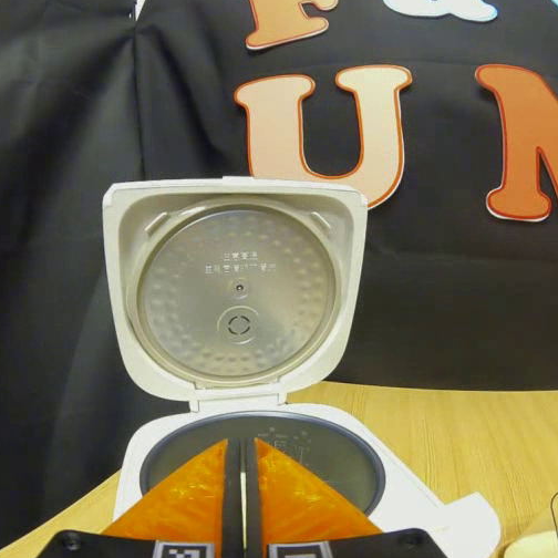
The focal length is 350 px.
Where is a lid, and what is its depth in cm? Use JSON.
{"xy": [233, 249], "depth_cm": 31.7}
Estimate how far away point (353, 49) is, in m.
0.486
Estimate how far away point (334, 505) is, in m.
0.091
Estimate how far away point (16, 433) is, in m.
0.551
